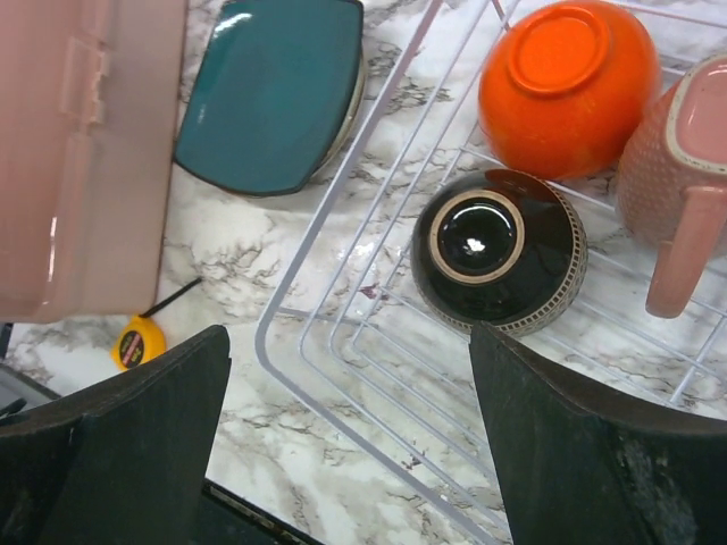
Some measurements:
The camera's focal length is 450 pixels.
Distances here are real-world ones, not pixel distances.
**Question:** Say how far pixel column 259, row 245 is from pixel column 219, row 200.
**Answer:** Measured in 3D, the distance from pixel column 259, row 245 to pixel column 219, row 200 is 3.0 inches.

**Question:** Does pixel column 219, row 200 lie beyond 8.8 inches of the camera? True or false?
**Answer:** true

**Question:** Distance from camera: which is greater, pixel column 482, row 294 or pixel column 165, row 227?
**Answer:** Comparing pixel column 165, row 227 and pixel column 482, row 294, the more distant object is pixel column 165, row 227.

**Question:** Compute the depth of pixel column 148, row 307 in camera coordinates.
**Answer:** The z-distance from the camera to pixel column 148, row 307 is 18.5 inches.

**Question:** closer one? pixel column 577, row 227 / pixel column 269, row 251
**Answer:** Of the two, pixel column 577, row 227 and pixel column 269, row 251, the one nearest the camera is pixel column 577, row 227.

**Question:** Pixel column 482, row 294 and pixel column 165, row 227: distance?
**Answer:** Measured in 3D, the distance from pixel column 482, row 294 to pixel column 165, row 227 is 14.9 inches.

